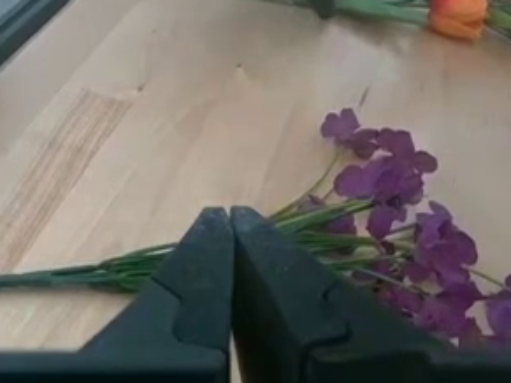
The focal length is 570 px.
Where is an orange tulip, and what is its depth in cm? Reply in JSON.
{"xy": [460, 4], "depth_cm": 43.4}
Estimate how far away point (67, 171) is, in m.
0.314
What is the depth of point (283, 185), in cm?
32.2
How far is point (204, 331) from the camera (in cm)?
6.2
